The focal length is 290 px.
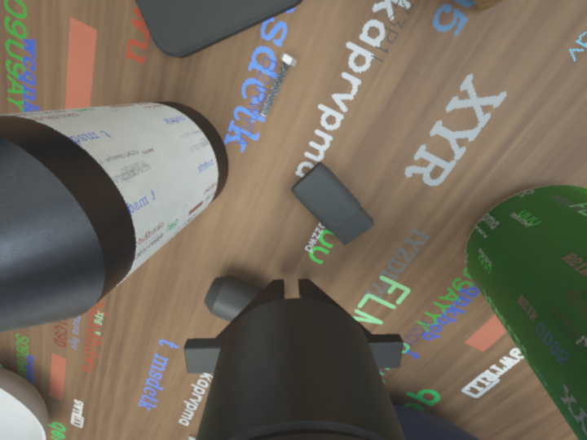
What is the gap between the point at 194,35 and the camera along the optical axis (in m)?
0.123

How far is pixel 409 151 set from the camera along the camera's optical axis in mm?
136

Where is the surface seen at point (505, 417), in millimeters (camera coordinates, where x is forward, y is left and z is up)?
(199, -148, -137)

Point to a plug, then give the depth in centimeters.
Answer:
[332,204], 14.0 centimeters

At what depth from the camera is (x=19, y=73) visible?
0.151 meters

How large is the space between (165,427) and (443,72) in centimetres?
35.6

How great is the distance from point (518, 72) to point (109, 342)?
0.313 metres

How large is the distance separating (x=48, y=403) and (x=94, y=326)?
0.151 m

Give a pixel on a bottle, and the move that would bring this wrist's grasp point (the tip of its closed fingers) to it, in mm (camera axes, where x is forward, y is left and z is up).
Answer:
(95, 200), offset (-101, 48, 42)

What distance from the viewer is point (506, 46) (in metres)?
0.114

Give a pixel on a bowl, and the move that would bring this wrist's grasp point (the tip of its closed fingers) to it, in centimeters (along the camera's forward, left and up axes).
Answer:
(15, 415), offset (12.7, 28.9, -16.7)

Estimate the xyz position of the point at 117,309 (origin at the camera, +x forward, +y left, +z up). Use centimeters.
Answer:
(21.6, 13.2, -6.7)

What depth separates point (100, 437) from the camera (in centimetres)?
30.4

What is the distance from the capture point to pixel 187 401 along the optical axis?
0.251 m

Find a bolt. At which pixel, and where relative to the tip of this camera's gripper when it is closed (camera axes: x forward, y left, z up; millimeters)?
(277, 82), offset (-44, 6, 99)

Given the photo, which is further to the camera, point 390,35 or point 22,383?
point 22,383

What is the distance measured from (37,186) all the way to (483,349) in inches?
8.90

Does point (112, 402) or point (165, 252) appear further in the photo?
point (112, 402)

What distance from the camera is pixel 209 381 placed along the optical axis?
23.5 cm

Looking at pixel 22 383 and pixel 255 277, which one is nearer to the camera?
pixel 255 277

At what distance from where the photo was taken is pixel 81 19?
0.135 m
